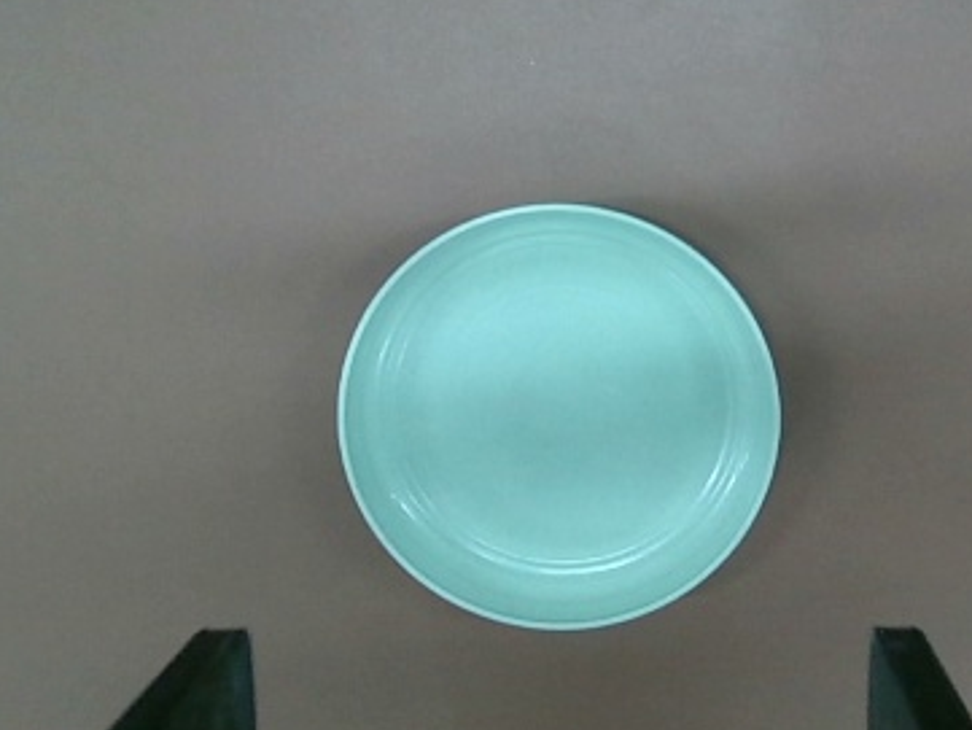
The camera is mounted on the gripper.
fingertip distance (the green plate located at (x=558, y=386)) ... 12.7 in
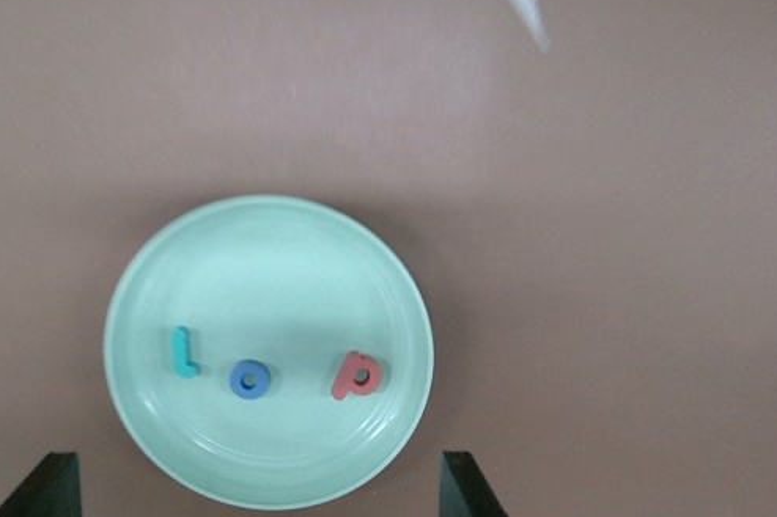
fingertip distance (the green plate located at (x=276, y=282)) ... 8.6 in
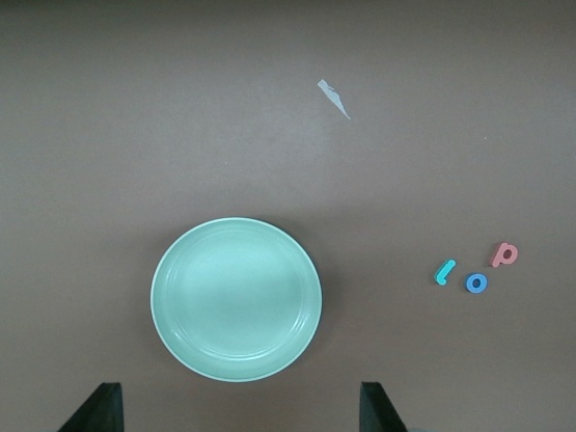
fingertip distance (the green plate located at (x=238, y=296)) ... 12.7 in
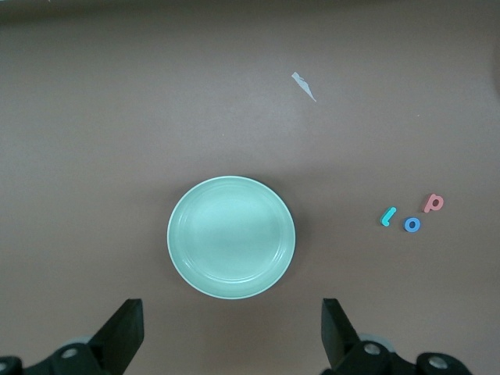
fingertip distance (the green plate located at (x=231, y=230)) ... 12.7 in
